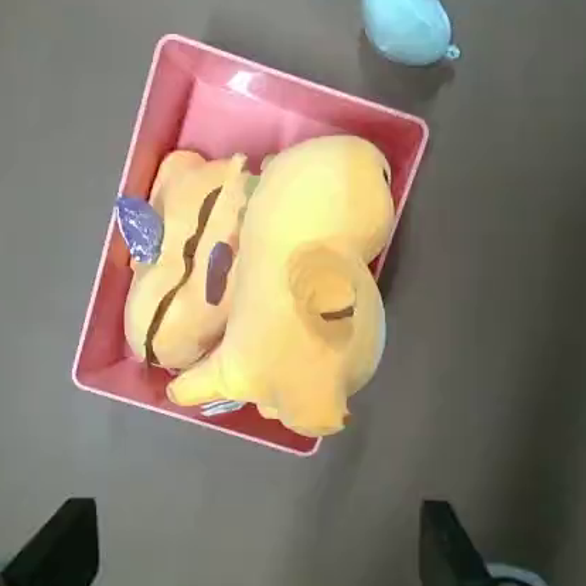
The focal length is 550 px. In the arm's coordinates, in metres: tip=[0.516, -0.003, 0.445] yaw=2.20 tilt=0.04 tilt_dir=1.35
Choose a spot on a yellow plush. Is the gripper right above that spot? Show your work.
Yellow plush: pixel (299, 347)
Spot straight below the gripper: (276, 347)
Offset right in the picture ≈ 0.016 m
Offset up in the picture ≈ 0.000 m
Picture right, in the arm's axes = (cos(yaw), sin(yaw)) = (cos(2.20), sin(2.20)) = (-0.589, 0.808)
Picture up, in the arm's axes = (-sin(yaw), cos(yaw)) = (-0.808, -0.589)
Move = offset right × picture right + offset up × picture up = 0.016 × (-0.589, 0.808) + 0.000 × (-0.808, -0.589) = (-0.009, 0.013) m
New position = tip + move = (0.516, -0.003) + (-0.009, 0.013) = (0.507, 0.010) m
Distance to move = √((-0.009)² + 0.013²) = 0.016 m
Lined up (within 0.02 m)? 0.016 < 0.02, so yes
